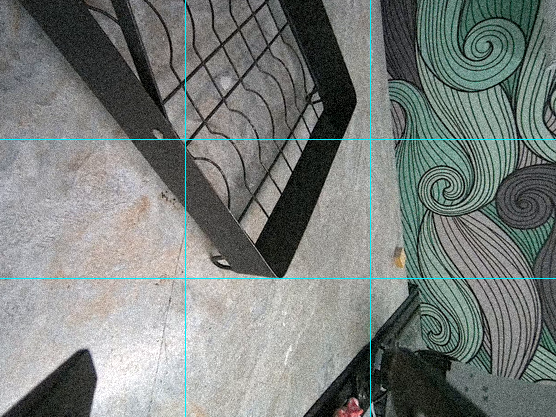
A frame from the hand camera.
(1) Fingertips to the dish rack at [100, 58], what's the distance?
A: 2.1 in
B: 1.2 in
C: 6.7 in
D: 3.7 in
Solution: C
